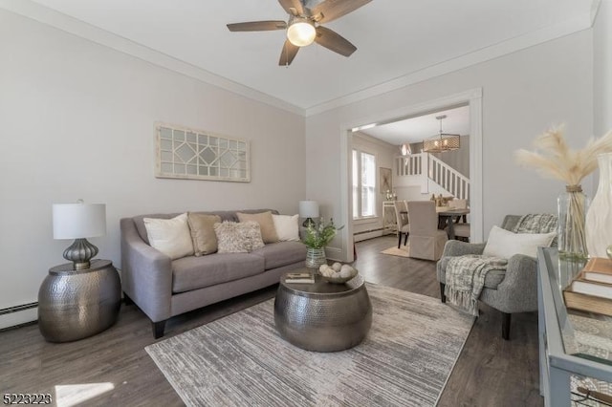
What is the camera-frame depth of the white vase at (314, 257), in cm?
217.6
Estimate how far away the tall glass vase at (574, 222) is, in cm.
114.0
